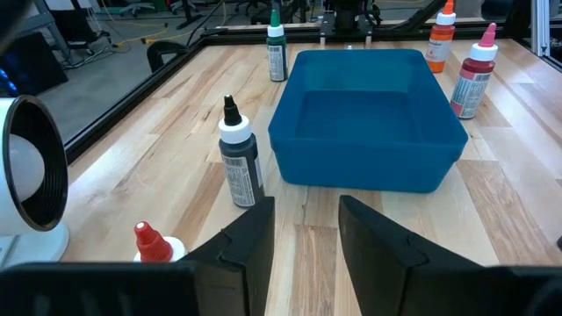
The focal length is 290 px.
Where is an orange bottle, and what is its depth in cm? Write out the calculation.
Pixel: (443, 29)
Edge pixels: (430, 33), (451, 38)
Apparent span = sqrt((451 - 430)^2 + (38 - 33)^2) = 22 px
True span ≈ 3.6 cm
Distance from the camera = focal length * true span / apparent span = 290 * 3.6 / 22 = 47.5 cm
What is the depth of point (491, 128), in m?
0.363
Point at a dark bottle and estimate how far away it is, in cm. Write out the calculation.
Pixel: (237, 143)
Edge pixels: (221, 154), (257, 147)
Apparent span = sqrt((257 - 221)^2 + (154 - 147)^2) = 37 px
True span ≈ 3.3 cm
Distance from the camera = focal length * true span / apparent span = 290 * 3.3 / 37 = 25.9 cm
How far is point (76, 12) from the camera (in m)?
3.275
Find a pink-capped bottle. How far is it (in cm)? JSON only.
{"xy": [477, 68], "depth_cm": 35.1}
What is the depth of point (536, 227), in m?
0.248
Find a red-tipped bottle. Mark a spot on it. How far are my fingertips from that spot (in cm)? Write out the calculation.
Where the fingertips would meet: at (309, 210), depth ≈ 11.0 cm
Red-tipped bottle: at (161, 249), depth ≈ 13.9 cm
Ahead = object depth - fingertip depth = 13.9 - 11.0 = 2.9 cm
Right of the fingertips ≈ -7.0 cm
Down from the fingertips ≈ 2.5 cm
Total distance = sqrt(ahead^2 + right^2 + down^2) = sqrt(2.9^2 + (-7.0)^2 + 2.5^2) = 8.0 cm
